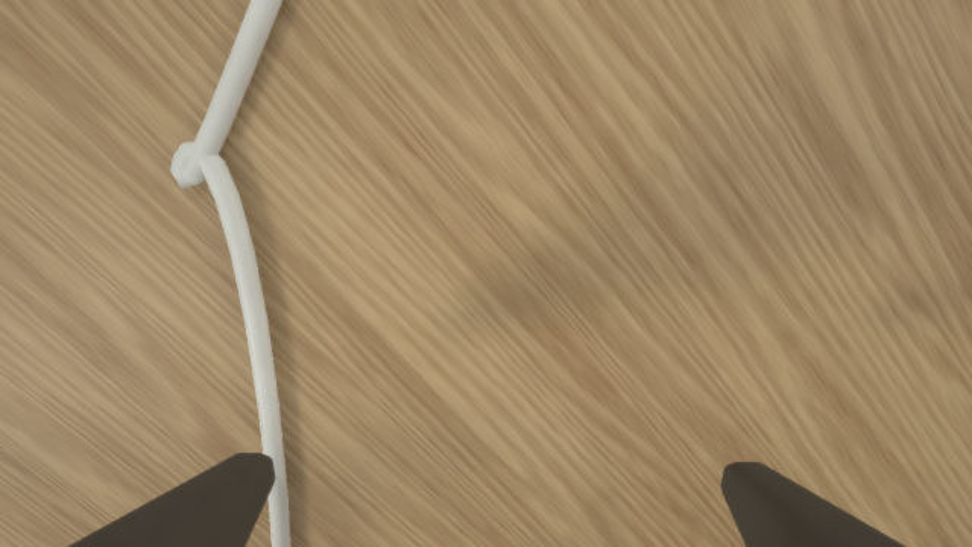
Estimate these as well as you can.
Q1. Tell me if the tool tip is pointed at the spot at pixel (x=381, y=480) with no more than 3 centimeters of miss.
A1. nope

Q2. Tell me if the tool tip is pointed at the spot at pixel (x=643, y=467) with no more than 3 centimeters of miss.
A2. nope

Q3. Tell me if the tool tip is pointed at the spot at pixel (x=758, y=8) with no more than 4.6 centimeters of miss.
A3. nope

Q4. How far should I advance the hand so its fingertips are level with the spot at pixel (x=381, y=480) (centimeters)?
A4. 3.1 centimeters

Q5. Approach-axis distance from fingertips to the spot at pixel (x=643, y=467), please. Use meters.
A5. 0.034 meters

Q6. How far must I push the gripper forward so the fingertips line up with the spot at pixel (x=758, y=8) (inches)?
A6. 1.4 inches

